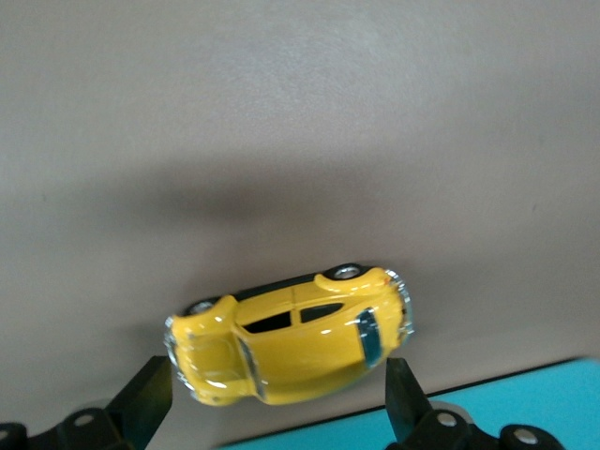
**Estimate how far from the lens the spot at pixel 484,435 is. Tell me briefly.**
Roughly 10.4 cm from the viewpoint.

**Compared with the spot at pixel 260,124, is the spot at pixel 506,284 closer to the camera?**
No

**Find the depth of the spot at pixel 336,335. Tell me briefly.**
Looks like 14.4 cm.

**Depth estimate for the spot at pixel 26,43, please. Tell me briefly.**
Approximately 14.1 cm.

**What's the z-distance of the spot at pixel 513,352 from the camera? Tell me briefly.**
Depth: 18.7 cm.

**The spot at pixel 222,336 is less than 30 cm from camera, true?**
Yes

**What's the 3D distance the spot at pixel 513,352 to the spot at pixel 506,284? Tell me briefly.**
~3.9 cm

